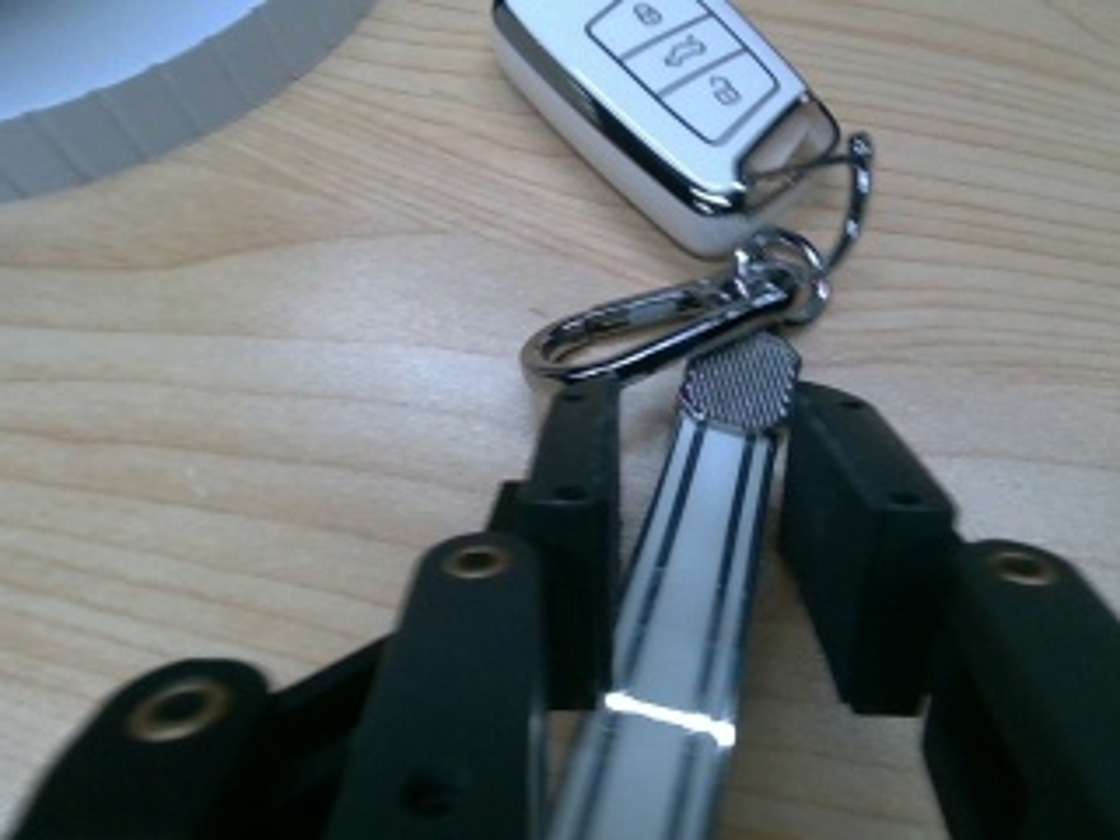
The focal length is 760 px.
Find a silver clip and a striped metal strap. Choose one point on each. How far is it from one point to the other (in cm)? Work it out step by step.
Silver clip: pixel (638, 330), depth ~ 12.4 cm
Striped metal strap: pixel (691, 540), depth ~ 8.5 cm
Gap across the image ~ 2.9 cm
Depth gap = 12.4 - 8.5 = 3.9 cm
Distance = sqrt(gap across the image**2 + depth gap**2) = sqrt(2.9**2 + 3.9**2) = 4.9 cm
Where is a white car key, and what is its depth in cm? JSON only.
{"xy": [663, 96], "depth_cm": 12.4}
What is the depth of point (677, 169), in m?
0.120
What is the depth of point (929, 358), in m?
0.125
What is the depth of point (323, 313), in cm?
12.4
